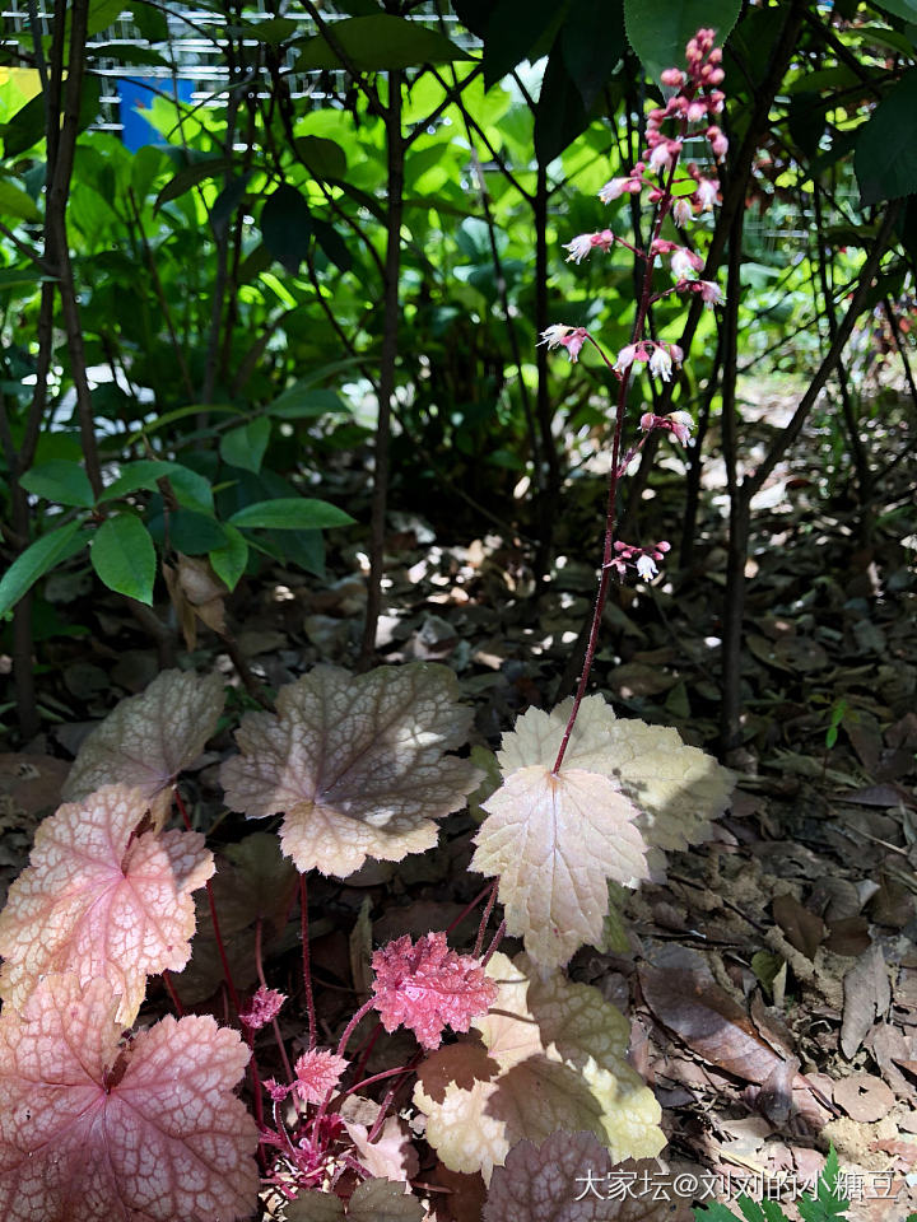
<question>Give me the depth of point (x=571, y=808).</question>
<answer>89 cm.</answer>
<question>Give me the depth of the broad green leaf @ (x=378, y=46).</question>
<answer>100 cm.</answer>
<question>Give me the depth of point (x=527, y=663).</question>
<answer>142 cm.</answer>
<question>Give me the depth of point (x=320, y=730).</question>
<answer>101 cm.</answer>
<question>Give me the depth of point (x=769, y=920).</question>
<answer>113 cm.</answer>
